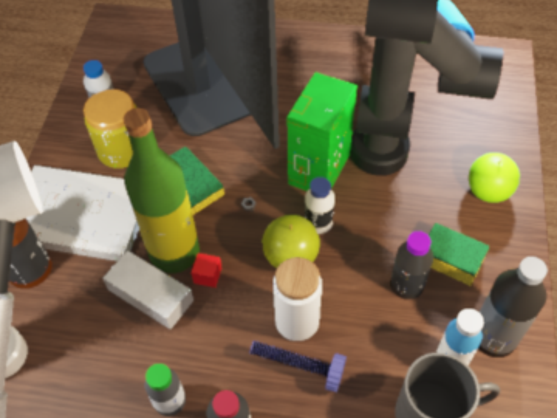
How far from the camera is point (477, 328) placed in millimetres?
837

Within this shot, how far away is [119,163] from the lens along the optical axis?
113.0 cm

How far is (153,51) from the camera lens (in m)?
1.28

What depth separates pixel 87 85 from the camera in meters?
1.16

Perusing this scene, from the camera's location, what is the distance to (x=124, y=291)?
38.58 inches

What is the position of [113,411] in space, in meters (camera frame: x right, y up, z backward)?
(-0.216, -0.265, -0.922)

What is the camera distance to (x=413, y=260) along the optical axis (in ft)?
3.04

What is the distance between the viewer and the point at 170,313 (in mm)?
960

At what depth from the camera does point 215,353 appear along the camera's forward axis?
0.96m

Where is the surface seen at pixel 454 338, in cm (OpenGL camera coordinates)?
(21.8, -16.0, -86.3)

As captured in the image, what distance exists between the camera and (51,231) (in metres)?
1.05

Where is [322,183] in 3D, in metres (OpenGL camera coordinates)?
(0.064, 0.037, -1.003)
